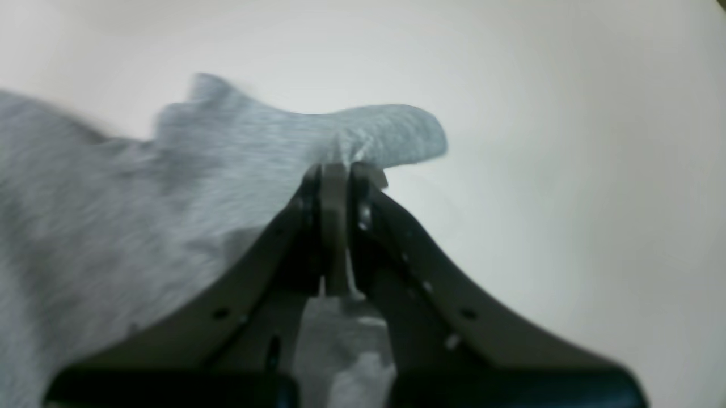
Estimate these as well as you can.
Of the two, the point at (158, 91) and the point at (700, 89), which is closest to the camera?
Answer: point at (158, 91)
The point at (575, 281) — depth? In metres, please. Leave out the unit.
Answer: 0.21
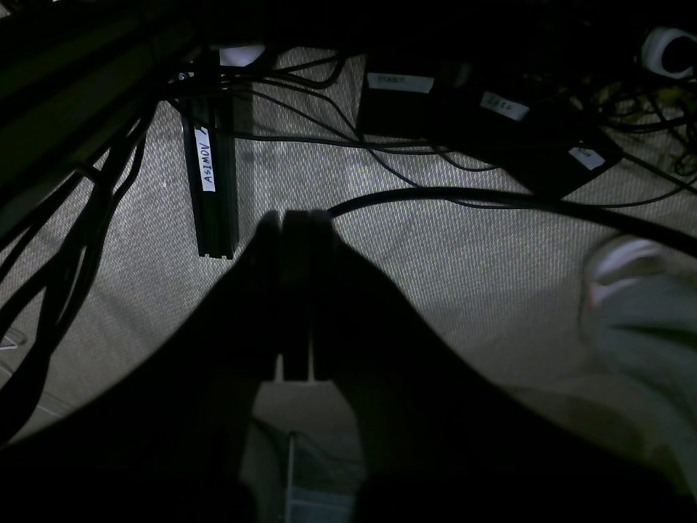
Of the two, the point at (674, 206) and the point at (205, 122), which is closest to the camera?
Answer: point at (205, 122)
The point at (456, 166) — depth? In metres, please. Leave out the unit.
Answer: 0.64
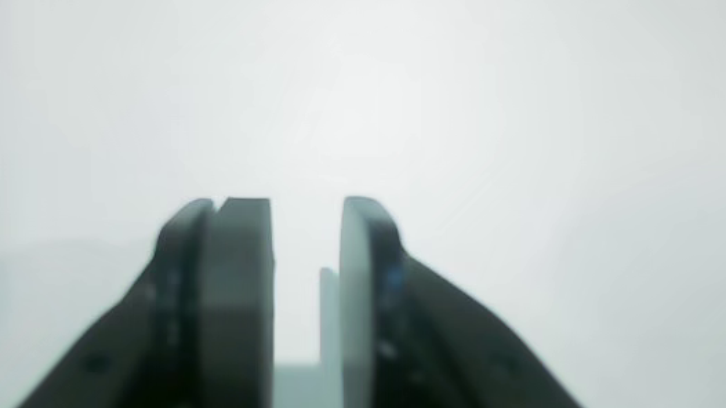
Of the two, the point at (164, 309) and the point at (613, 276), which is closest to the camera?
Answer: point at (164, 309)
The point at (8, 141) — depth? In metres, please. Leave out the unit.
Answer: 0.16
